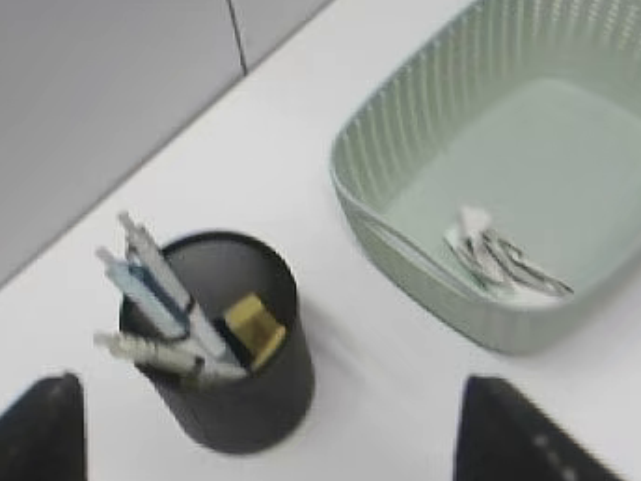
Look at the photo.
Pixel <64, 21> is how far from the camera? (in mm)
455 mm
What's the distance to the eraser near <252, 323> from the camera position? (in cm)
42.8 cm
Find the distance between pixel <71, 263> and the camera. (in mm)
541 mm
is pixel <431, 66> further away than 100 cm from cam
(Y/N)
N
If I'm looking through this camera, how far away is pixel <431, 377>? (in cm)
48.9 cm
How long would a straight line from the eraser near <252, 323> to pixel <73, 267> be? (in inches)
6.4 in
